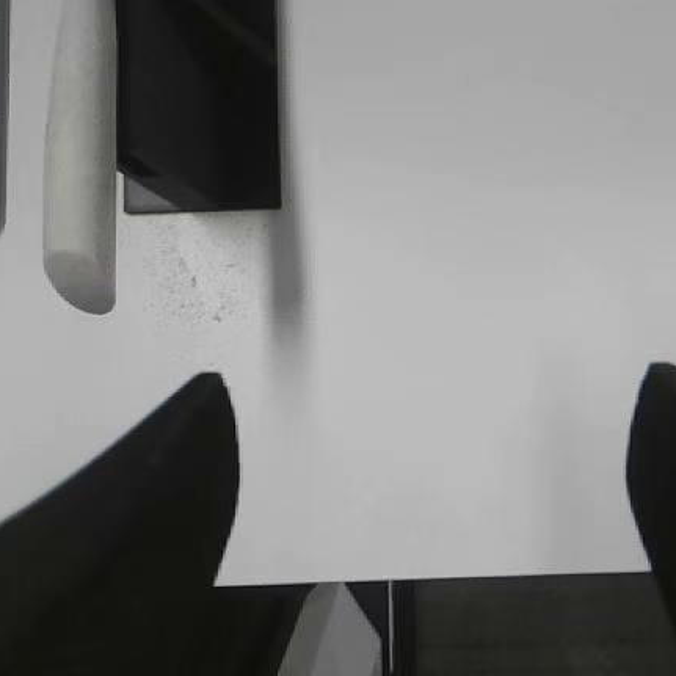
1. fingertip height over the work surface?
269 millimetres
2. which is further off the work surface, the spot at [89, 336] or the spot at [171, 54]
the spot at [171, 54]
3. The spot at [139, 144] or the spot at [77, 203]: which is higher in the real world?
the spot at [77, 203]
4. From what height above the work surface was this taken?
392 millimetres
